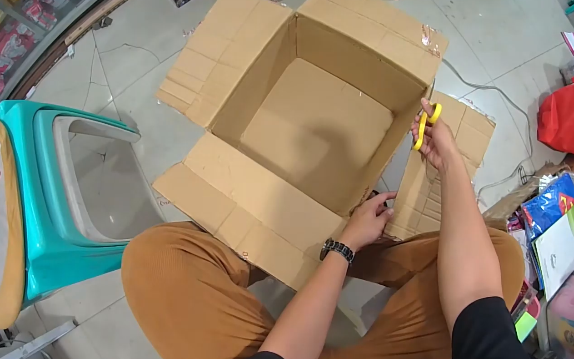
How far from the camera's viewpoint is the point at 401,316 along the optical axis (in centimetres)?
37.8

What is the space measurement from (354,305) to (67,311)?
3.617ft

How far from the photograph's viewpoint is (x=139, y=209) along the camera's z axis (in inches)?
30.46

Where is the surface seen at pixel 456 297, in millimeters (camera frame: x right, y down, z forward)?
(201, 133, 262)

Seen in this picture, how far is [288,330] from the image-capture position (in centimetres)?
30.8

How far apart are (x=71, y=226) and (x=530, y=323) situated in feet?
3.438

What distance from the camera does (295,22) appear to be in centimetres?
59.3

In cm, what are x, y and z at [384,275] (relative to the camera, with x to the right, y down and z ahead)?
(19.2, 18.5, 50.4)

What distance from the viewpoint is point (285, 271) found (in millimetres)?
440

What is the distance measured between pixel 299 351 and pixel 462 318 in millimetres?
200

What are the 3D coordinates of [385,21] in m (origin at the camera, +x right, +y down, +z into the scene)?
(0.225, -0.377, 0.550)

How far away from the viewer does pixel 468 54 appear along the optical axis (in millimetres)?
781

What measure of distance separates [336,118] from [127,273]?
0.633 meters

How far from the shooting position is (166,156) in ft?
2.556

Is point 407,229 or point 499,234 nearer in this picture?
point 499,234

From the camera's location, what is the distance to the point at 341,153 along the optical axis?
74.5 centimetres

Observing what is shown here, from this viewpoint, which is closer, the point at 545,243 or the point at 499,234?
the point at 499,234

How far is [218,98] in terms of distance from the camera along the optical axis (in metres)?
0.548

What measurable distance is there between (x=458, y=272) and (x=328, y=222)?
0.903ft

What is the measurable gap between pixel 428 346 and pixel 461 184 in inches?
9.86
